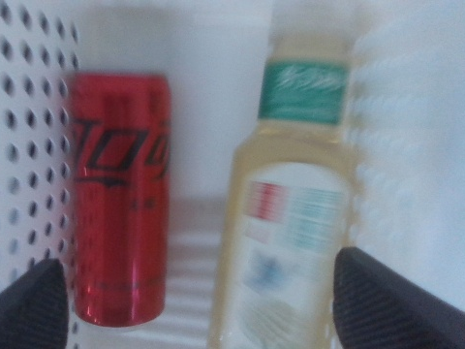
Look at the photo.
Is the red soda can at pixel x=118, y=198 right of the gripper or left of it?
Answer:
left
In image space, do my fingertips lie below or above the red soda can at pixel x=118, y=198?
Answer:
below
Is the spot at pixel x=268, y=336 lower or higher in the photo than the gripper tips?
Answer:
lower
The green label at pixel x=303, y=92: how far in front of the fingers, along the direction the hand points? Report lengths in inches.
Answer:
3.9 in
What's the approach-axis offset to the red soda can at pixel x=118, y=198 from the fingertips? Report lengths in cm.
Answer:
10.8 cm
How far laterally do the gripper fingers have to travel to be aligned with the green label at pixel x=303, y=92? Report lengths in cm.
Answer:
4.8 cm to the right
